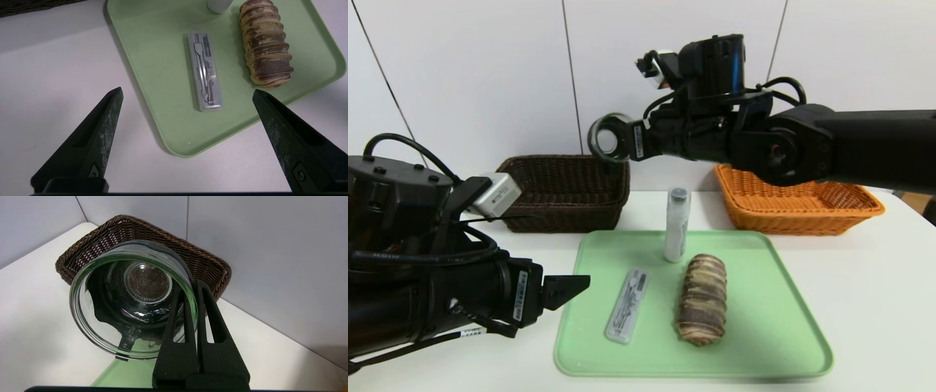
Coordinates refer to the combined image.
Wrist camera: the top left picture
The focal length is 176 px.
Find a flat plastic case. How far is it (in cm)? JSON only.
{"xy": [205, 71], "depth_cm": 26.0}
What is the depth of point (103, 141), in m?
0.087
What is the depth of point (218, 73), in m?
0.278
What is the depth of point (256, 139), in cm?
27.1
